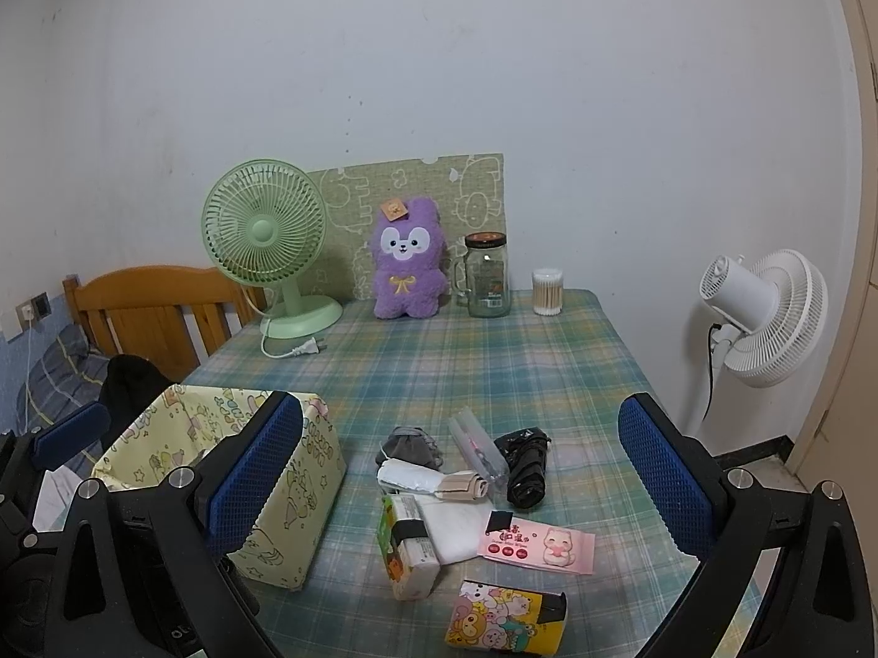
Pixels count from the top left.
Query: Should the camera swing left or right to bring the white floor fan toward the centre of the view?
A) left
B) right
Result: B) right
Query: If the robot grabbed the pink wipes pack when it meant to grab the white floor fan, did it err to the left or right?
A) right
B) left
Result: B) left
Query: Which of the pink wipes pack or the purple plush would be the wrong answer to 'which is smaller in real life?'
A) the pink wipes pack
B) the purple plush
Result: B) the purple plush
Query: Which one would be too big for the other's tight-fitting case, the purple plush or the pink wipes pack?
A) the pink wipes pack
B) the purple plush
Result: B) the purple plush
Query: Is it correct to say that the pink wipes pack sits farther from the camera than the purple plush?
A) no
B) yes
Result: A) no
